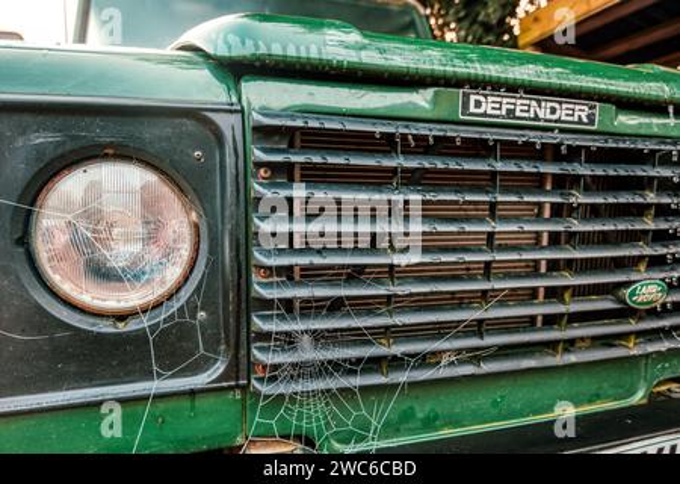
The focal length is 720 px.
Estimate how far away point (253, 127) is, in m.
0.792
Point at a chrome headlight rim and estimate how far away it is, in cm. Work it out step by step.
Pixel: (133, 310)
Edges: (98, 155), (139, 327)
Size in the image = √((139 − 98)² + (327 − 155)²) = 177 px
Real size ≈ 19.0 cm
Depth = focal length × real size ÷ size in the image = 720 × 19.0 ÷ 177 = 77.3 cm
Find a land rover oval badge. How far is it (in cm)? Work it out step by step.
Pixel: (646, 294)
Edges: (623, 298), (667, 289)
Size in the image = √((667 − 623)² + (298 − 289)²) = 45 px
Real size ≈ 6.1 cm
Depth = focal length × real size ÷ size in the image = 720 × 6.1 ÷ 45 = 97.6 cm
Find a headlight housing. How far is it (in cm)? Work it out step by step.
Pixel: (114, 236)
Edges: (32, 220), (195, 253)
Size in the image = √((195 − 32)² + (253 − 220)²) = 166 px
Real size ≈ 17.4 cm
Depth = focal length × real size ÷ size in the image = 720 × 17.4 ÷ 166 = 75.5 cm
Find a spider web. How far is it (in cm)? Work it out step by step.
Pixel: (322, 366)
Edges: (253, 421), (506, 291)
Size in the image = √((506 − 253)² + (421 − 291)²) = 284 px
Real size ≈ 33.5 cm
Depth = focal length × real size ÷ size in the image = 720 × 33.5 ÷ 284 = 84.9 cm
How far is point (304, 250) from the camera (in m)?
0.814
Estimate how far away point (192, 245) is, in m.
0.779
